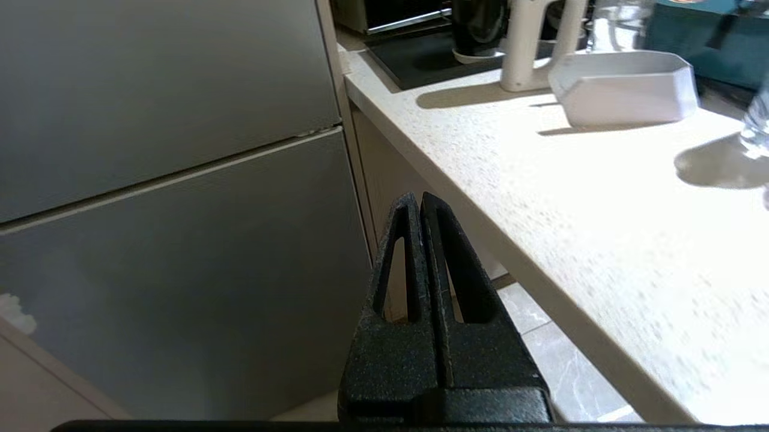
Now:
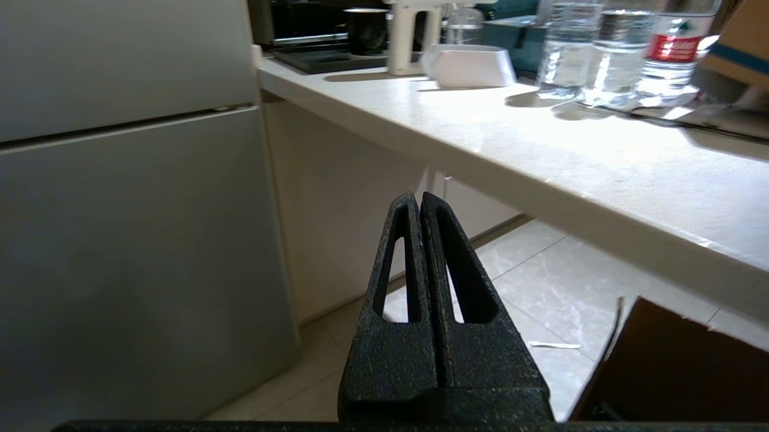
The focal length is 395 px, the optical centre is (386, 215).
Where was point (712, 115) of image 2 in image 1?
out of view
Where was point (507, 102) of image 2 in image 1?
[680, 168]
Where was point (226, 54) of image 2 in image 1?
[302, 76]
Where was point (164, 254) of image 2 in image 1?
[254, 278]
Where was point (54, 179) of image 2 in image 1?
[145, 222]
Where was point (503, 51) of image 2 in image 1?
[684, 70]
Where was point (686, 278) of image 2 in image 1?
out of view
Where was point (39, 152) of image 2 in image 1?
[129, 200]
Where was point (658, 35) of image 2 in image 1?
out of view
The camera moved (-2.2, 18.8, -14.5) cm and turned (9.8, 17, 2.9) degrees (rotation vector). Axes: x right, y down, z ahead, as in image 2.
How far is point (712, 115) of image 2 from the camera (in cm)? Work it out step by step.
Match in image 1: out of view, so can't triangulate
Depth ≈ 53.8 cm
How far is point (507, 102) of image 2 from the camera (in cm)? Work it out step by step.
Match in image 1: (680, 168)
Lens distortion: small
Corrected for the turn = (680, 168) rotated by (-9.8, -17, -2.9) degrees = (525, 228)
Shift in y = 228 − 102 = 126 px
Pixels from centre = 228 − 215 = 13 px
Depth = (focal length × move down − pixels from centre × move ahead) ÷ shift = (395 × 18.8 − 13 × (-14.5)) ÷ 126 = (7426 − (-188.5)) ÷ 126 = 7614.5 ÷ 126 = 60.4 cm
